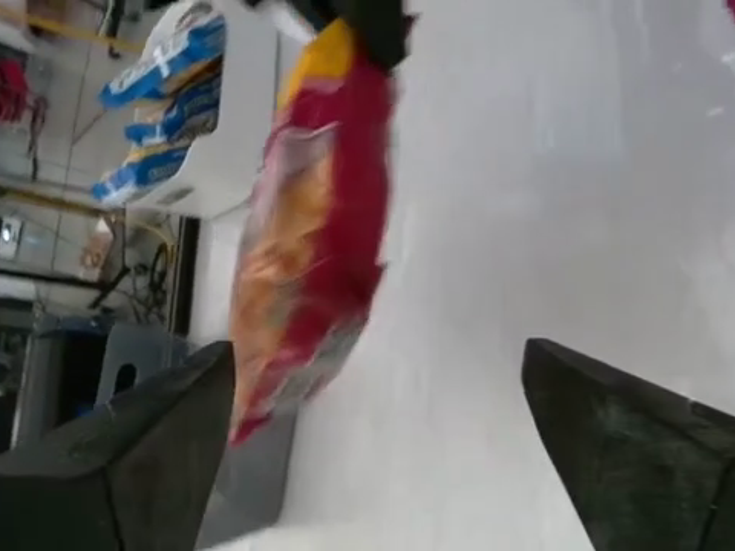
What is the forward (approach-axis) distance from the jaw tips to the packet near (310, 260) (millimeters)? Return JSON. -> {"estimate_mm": 24}
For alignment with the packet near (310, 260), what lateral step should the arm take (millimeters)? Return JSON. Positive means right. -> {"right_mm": -18}
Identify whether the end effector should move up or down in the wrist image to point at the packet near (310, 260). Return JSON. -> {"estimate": "up"}
